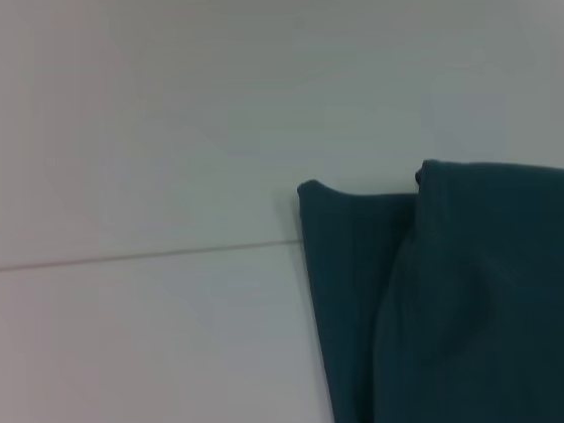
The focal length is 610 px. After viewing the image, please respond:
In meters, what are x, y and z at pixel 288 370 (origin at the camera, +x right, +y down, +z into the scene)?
(0.003, 0.065, 0.251)

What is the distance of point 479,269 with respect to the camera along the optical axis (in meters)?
0.29

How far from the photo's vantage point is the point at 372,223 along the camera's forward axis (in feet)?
1.03

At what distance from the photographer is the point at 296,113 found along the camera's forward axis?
39.1cm

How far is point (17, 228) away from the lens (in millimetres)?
300

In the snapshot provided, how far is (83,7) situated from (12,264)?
272 mm

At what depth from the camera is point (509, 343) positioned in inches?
10.34

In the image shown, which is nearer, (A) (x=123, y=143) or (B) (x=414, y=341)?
(B) (x=414, y=341)

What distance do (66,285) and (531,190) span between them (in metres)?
0.24

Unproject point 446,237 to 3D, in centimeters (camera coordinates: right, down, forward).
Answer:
(8.2, 1.3, 30.6)

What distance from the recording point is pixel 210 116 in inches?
15.07

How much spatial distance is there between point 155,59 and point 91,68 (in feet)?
0.14

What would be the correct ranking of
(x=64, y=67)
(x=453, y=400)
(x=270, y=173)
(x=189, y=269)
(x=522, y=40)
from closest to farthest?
1. (x=453, y=400)
2. (x=189, y=269)
3. (x=270, y=173)
4. (x=64, y=67)
5. (x=522, y=40)

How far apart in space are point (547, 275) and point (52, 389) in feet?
0.74

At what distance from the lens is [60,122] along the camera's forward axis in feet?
1.20

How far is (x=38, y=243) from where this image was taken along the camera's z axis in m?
0.29

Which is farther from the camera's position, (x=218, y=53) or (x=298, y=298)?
(x=218, y=53)

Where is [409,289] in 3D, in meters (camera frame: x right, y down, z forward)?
(0.059, 0.036, 0.282)

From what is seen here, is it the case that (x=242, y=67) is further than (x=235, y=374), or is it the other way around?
(x=242, y=67)

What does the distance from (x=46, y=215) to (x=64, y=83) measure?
12.6cm

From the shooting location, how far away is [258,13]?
49.6cm

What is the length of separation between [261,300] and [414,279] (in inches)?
2.84

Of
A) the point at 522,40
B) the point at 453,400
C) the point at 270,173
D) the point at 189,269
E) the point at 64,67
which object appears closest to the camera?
the point at 453,400
